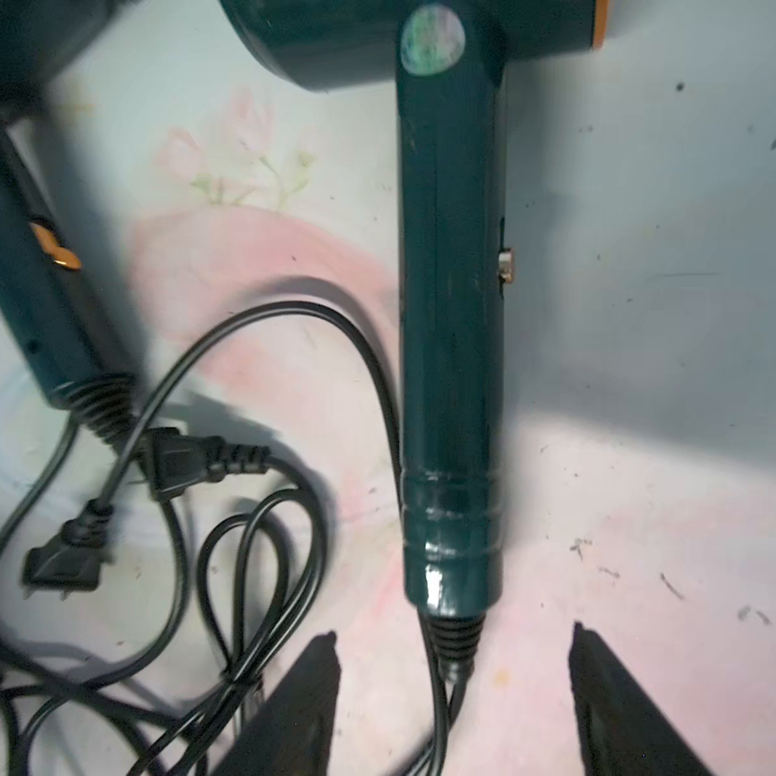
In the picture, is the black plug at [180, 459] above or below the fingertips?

above

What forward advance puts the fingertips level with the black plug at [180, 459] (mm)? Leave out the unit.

84

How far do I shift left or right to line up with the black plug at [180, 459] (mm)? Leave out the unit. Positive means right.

-107

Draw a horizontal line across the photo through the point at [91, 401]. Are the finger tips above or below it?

below

